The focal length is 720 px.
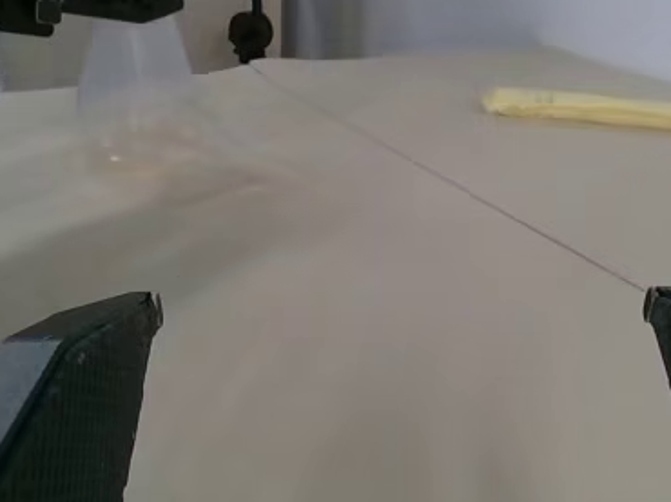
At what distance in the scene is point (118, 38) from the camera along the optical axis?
1.368ft

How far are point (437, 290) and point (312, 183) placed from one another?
0.160 metres

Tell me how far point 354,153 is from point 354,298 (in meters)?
0.216

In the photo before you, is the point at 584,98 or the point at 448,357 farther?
the point at 584,98

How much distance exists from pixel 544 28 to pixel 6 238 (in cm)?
71.4

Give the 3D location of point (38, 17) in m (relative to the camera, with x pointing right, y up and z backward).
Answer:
(-0.143, 0.113, -0.357)

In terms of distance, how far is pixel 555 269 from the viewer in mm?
369

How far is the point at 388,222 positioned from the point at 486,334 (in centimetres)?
12.8

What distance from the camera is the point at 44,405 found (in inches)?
2.72

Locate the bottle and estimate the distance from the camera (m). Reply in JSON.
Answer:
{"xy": [138, 49], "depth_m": 0.425}

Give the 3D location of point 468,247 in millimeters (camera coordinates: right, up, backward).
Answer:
(73, 2, -392)

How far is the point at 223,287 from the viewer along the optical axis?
351 mm

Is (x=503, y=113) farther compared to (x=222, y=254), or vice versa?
(x=503, y=113)

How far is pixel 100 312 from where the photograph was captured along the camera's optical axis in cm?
9.5

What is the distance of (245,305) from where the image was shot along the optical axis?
1.097 feet

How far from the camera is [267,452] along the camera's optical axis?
245mm

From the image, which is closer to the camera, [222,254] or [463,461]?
[463,461]

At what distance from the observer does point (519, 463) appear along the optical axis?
0.239 metres
